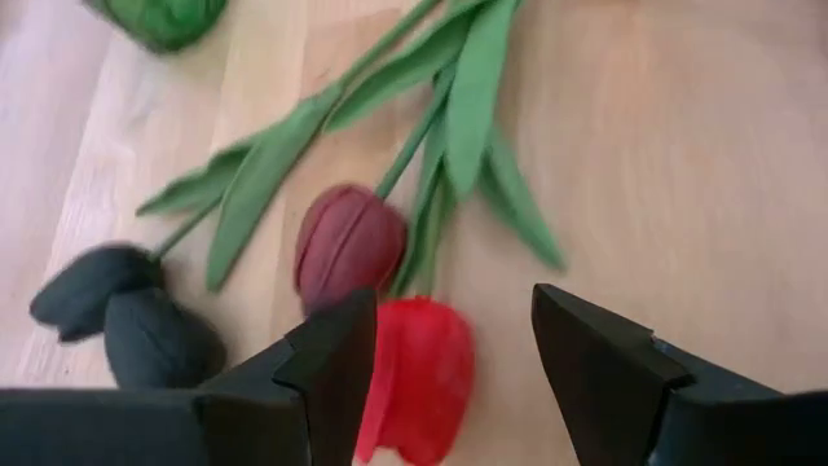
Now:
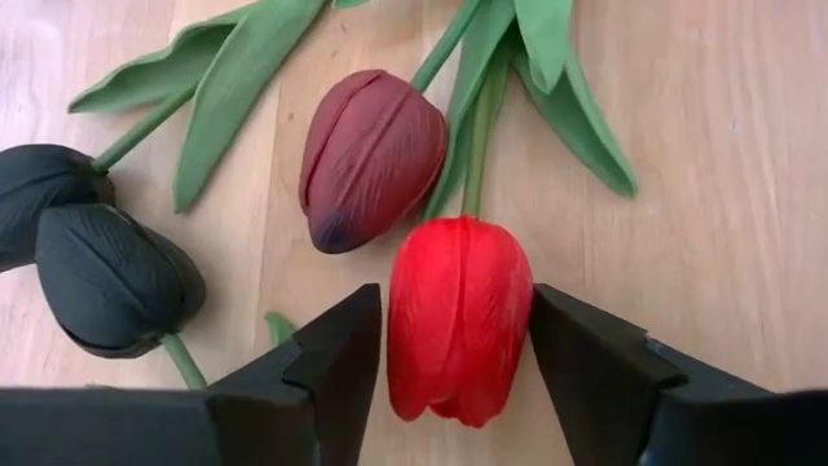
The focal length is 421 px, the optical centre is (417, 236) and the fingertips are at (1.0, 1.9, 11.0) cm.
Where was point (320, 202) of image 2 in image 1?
[307, 288]
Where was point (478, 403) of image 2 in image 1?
[418, 450]
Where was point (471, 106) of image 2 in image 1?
[427, 204]
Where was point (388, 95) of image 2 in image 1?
[353, 206]
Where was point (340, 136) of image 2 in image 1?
[318, 239]
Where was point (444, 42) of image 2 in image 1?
[399, 160]
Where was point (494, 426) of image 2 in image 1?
out of view
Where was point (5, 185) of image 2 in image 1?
[87, 278]
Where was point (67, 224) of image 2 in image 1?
[126, 307]
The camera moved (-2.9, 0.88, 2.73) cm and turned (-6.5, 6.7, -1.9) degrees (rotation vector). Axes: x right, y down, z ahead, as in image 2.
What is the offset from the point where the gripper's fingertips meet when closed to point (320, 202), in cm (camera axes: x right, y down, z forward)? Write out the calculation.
Same point in image 1: (307, 288)
Lens distortion: small
Corrected for the turn = (307, 288) rotated by (6.5, -6.7, 1.9) degrees = (253, 236)
Disparity in x = 253 - 320 = -67 px
Pixels from centre = 253 - 417 = -164 px
Depth = (focal length * move right - pixels from centre * move ahead) / disparity = (421 * (-2.9) - (-164) * 2.73) / (-67) = (-1220.9 - (-447.72)) / (-67) = -773.18 / (-67) = 11.5 cm
Right of the camera = (x - centre x) * depth / focal length = (320 - 417) * 11.5 / 421 = -2.6 cm
Down from the camera = (y - centre y) * depth / focal length = (202 - 236) * 11.5 / 421 = -0.9 cm
From the fingertips = (right, down, depth) - fingertips = (-2.6, -0.9, 11.5) - (1.0, 1.9, 11.0) = (-3.6, -2.8, 0.5) cm
Would the fingertips close on that exact spot? no
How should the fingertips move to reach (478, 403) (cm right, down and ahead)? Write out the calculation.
Same point in image 1: (418, 450)
Lens distortion: small
Corrected for the turn = (418, 450) rotated by (6.5, -6.7, 1.9) degrees = (364, 393)
Disparity in x = 364 - 478 = -114 px
Pixels from centre = 364 - 417 = -53 px
Depth = (focal length * move right - pixels from centre * move ahead) / disparity = (421 * (-2.9) - (-53) * 2.73) / (-114) = (-1220.9 - (-144.69)) / (-114) = -1076.21 / (-114) = 9.4 cm
Right of the camera = (x - centre x) * depth / focal length = (478 - 417) * 9.4 / 421 = 1.4 cm
Down from the camera = (y - centre y) * depth / focal length = (403 - 236) * 9.4 / 421 = 3.7 cm
From the fingertips = (right, down, depth) - fingertips = (1.4, 3.7, 9.4) - (1.0, 1.9, 11.0) = (0.4, 1.8, -1.6) cm
Would the fingertips close on that exact spot? maybe
